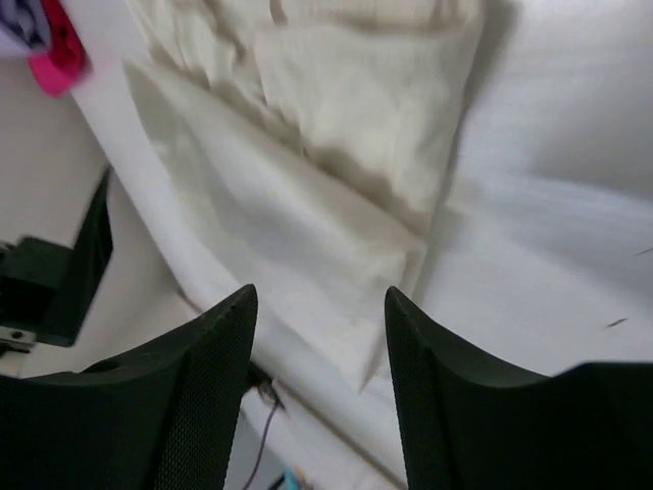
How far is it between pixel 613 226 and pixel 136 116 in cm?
45.9

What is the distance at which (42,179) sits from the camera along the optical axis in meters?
0.67

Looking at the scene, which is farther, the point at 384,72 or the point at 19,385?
the point at 384,72

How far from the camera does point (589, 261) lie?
0.14 metres

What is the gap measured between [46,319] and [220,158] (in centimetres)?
14.9

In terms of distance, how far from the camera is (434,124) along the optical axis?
0.524 ft

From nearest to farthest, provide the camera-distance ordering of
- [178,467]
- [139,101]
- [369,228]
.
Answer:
[178,467], [369,228], [139,101]

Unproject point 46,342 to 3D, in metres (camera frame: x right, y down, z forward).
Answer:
(-0.181, 0.063, 0.248)

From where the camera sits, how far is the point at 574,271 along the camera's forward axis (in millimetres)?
150

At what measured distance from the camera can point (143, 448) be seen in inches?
2.50

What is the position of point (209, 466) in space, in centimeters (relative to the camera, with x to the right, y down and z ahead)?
(-3.0, 5.4, 9.5)

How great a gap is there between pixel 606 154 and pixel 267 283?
24.8 cm

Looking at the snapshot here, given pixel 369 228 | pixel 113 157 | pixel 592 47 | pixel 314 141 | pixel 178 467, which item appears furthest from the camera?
pixel 113 157

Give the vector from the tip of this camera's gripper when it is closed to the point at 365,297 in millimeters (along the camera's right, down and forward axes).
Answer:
(23, 12, 74)

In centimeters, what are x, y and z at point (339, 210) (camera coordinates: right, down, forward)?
(0.2, -1.5, 19.8)

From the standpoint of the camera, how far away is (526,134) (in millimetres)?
135

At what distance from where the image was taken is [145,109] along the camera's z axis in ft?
0.94

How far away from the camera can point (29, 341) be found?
0.25m

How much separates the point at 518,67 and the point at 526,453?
0.387 feet

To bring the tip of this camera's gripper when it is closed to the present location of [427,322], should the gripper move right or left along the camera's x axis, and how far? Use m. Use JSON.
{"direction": "right", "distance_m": 0.030}

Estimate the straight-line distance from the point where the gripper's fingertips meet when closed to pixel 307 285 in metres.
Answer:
0.12

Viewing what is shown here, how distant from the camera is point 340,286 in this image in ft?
0.78

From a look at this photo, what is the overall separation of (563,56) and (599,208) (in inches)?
1.97

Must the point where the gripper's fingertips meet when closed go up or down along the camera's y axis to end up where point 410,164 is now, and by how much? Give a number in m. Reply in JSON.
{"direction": "up", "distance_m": 0.054}

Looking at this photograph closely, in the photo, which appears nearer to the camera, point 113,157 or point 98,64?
point 98,64

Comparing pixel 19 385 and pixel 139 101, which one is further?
pixel 139 101

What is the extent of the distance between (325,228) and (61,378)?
0.487 ft
